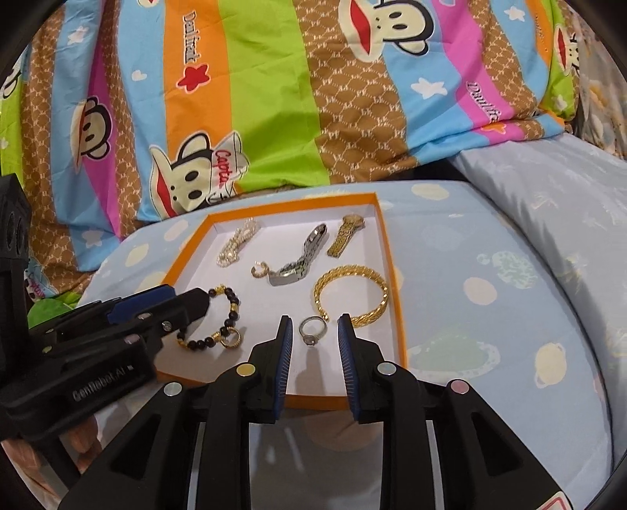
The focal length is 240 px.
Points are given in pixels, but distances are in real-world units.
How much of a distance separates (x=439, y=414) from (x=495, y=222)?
251 millimetres

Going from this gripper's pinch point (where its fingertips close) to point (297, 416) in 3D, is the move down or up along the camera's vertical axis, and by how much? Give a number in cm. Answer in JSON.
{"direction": "down", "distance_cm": 5.8}

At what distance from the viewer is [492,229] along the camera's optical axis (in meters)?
0.212

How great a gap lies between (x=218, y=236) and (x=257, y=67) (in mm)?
323

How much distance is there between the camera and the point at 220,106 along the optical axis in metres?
0.341

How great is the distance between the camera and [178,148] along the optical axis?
355 mm

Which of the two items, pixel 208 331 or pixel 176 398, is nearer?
pixel 176 398

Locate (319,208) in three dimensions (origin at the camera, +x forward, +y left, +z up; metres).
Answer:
(0.264, -0.005, 0.062)

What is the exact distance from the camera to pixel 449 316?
0.516 ft

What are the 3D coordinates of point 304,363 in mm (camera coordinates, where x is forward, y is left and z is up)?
(157, 7, -68)

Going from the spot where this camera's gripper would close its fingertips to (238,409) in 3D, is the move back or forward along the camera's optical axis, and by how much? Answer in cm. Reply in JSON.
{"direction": "back", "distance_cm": 7.4}

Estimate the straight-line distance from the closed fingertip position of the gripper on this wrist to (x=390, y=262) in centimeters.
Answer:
8.0

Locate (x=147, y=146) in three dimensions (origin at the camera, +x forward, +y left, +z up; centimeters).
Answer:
(34.3, 32.1, 22.6)

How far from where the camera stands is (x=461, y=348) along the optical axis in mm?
137

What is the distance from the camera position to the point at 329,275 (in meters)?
0.207

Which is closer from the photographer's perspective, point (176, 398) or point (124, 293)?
point (176, 398)

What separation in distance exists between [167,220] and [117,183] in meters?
0.249

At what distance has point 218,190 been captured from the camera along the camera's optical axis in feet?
1.287

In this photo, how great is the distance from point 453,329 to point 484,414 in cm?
11.3

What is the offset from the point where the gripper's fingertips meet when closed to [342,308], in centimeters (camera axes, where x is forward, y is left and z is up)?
(5.5, -2.0, 0.2)

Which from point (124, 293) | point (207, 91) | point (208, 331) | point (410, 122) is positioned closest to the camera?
point (208, 331)

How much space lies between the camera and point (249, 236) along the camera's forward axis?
10.78 inches

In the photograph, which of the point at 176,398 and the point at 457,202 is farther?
the point at 457,202

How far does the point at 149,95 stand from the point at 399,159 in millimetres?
492

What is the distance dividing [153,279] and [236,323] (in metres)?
0.159

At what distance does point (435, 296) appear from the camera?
0.568ft

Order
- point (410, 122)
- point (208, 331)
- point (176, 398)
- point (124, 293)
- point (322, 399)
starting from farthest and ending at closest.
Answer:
point (410, 122)
point (124, 293)
point (208, 331)
point (322, 399)
point (176, 398)
